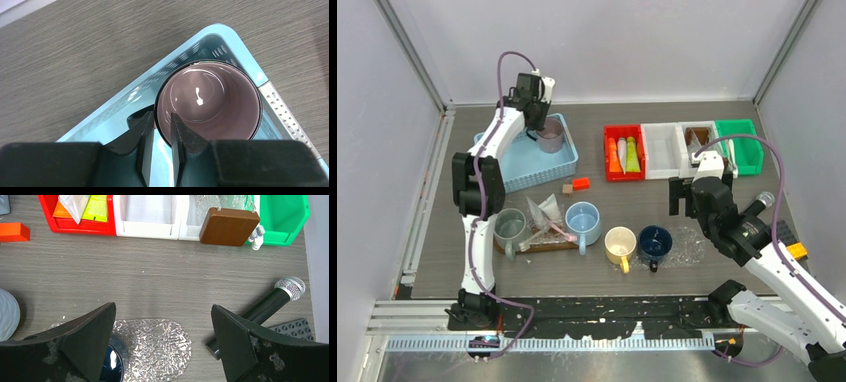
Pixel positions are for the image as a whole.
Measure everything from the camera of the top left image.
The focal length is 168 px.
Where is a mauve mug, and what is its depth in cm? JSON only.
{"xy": [209, 101], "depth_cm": 16.0}
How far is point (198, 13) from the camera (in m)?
0.21
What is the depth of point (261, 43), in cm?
20.4
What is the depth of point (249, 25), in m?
0.20
